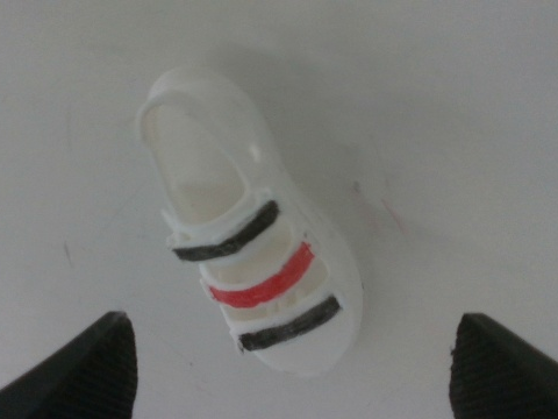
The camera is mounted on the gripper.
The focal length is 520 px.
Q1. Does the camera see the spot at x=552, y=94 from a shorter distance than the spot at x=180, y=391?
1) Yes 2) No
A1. 1

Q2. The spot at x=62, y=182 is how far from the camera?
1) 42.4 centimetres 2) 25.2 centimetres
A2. 2

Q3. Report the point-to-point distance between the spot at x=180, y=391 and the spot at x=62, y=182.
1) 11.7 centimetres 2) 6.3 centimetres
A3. 1

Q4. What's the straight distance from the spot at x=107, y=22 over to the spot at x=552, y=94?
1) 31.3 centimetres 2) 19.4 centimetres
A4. 2

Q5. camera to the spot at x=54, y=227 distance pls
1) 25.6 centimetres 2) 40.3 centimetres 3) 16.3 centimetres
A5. 1

